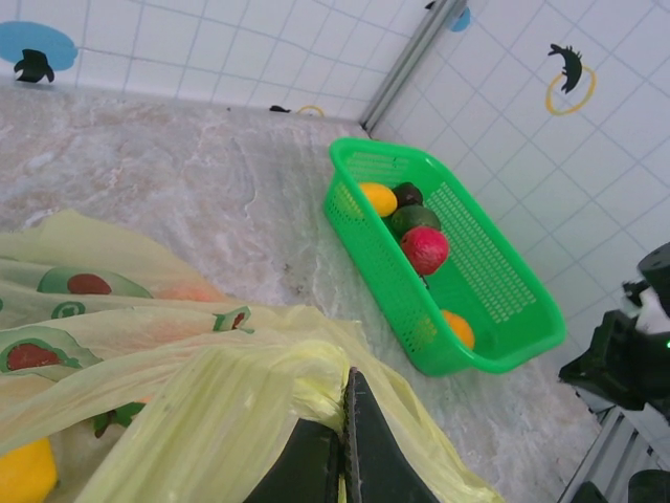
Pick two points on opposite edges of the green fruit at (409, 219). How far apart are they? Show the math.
Actual size ~ 7.3 cm
Endpoints: (391, 223), (435, 215)
Size in pixels = sqrt((435 - 391)**2 + (223 - 215)**2) = 45 px
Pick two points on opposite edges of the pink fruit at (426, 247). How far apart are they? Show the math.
Actual size ~ 6.6 cm
Endpoints: (413, 228), (439, 267)
Size in pixels = sqrt((439 - 413)**2 + (267 - 228)**2) = 47 px
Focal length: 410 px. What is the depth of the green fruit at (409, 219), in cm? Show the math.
Depth = focal length * actual size / size in pixels = 410 * 7.3 / 45 = 66.5 cm
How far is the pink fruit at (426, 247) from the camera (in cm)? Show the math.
Depth = focal length * actual size / size in pixels = 410 * 6.6 / 47 = 57.6 cm
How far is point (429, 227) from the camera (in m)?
0.605
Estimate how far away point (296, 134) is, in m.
0.727
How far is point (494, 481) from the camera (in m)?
0.453
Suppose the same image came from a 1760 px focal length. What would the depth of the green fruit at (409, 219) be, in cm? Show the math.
Depth = focal length * actual size / size in pixels = 1760 * 7.3 / 45 = 285.5 cm
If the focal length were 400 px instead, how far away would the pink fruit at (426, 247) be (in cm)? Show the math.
Depth = focal length * actual size / size in pixels = 400 * 6.6 / 47 = 56.2 cm
